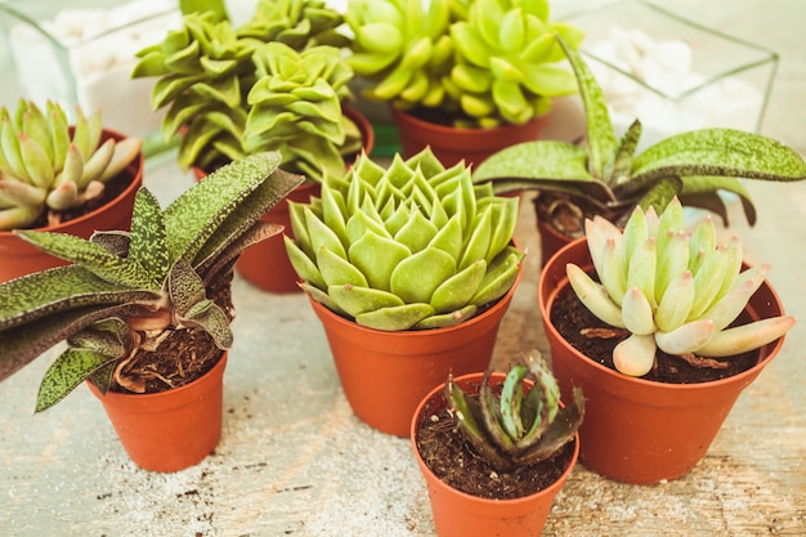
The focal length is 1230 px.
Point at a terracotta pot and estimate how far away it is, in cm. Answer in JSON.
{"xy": [644, 406], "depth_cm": 44.5}
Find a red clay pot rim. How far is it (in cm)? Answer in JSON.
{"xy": [643, 381], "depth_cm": 43.6}
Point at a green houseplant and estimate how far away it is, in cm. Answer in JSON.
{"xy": [657, 338], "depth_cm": 44.1}
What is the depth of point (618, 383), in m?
0.441
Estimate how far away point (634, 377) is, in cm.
44.0
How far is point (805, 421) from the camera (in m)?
0.509
